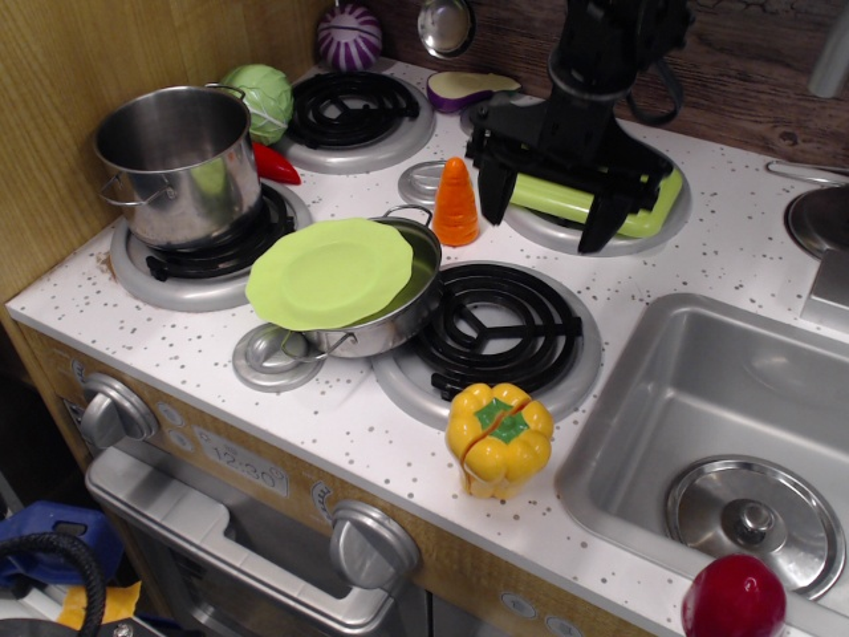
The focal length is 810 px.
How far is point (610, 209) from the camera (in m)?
0.41
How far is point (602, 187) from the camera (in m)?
0.41
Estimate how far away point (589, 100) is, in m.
0.36
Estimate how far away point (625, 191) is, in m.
0.40
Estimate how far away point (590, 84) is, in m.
0.35
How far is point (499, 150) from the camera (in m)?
0.41
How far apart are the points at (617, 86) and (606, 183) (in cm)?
6.5
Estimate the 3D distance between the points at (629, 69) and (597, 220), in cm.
8.4
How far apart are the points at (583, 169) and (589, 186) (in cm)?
1.0
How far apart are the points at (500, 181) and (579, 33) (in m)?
0.09
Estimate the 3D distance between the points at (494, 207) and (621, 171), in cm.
7.2
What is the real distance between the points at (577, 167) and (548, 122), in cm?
3.8
